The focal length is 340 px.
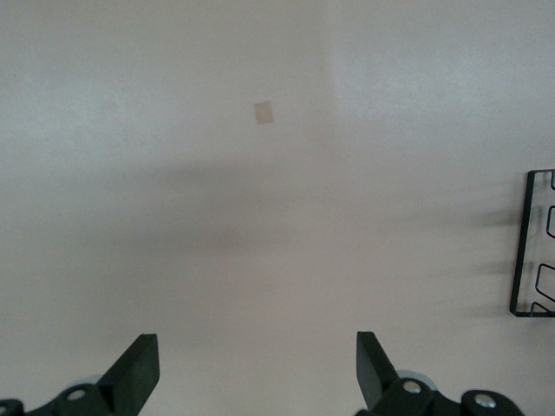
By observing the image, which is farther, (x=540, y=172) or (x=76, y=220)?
(x=76, y=220)

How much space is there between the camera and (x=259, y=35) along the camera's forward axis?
17.64 inches

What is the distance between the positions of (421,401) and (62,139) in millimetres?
574

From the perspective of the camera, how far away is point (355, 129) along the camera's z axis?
1.543 feet

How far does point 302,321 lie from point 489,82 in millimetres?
442

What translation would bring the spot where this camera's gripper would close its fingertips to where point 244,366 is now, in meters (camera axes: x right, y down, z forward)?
(-0.052, 0.207, 0.418)

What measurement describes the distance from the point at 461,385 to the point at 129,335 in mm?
575

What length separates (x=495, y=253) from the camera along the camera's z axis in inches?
19.69

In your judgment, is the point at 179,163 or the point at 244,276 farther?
the point at 244,276

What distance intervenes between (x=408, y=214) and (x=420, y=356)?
0.247 meters

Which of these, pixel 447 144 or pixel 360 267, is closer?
pixel 447 144

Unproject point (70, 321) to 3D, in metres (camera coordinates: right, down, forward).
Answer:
(-0.368, 0.192, 0.584)

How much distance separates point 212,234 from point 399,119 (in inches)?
12.65

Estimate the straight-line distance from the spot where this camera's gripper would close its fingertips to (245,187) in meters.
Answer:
0.354

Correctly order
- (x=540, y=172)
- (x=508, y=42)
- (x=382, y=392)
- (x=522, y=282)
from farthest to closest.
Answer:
(x=522, y=282) → (x=540, y=172) → (x=508, y=42) → (x=382, y=392)

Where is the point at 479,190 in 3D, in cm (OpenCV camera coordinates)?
(28.7, -3.1, 47.9)

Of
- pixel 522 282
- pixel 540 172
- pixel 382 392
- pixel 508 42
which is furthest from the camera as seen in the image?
pixel 522 282

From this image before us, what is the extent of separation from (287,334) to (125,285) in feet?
0.928

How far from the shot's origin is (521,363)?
21.39 inches

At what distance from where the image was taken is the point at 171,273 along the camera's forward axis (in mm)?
547

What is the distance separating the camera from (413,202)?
1.608 ft

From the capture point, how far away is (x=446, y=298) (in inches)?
20.63

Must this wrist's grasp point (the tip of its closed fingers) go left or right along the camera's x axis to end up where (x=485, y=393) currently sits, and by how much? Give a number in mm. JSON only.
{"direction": "right", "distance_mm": 70}

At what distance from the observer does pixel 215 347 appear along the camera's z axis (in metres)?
0.577

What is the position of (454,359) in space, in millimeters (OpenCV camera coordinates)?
(288, 244, 550)

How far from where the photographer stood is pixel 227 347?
1.886 ft

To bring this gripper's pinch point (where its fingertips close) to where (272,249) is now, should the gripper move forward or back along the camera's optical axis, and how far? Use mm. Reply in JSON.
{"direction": "forward", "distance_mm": 360}
